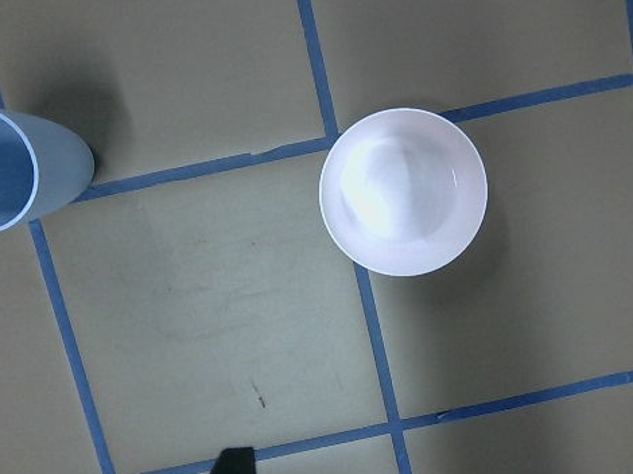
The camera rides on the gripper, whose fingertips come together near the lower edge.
what in-plane offset gets the end effector aligned with the pale pink-white bowl at (403, 190) in the wrist cam view
Give it in inches. Answer in a sentence.
You'd go 0.3 inches left and 2.1 inches up.

What's the depth to the pale pink-white bowl at (403, 190), in inches? Tell me briefly.
19.1 inches or so.

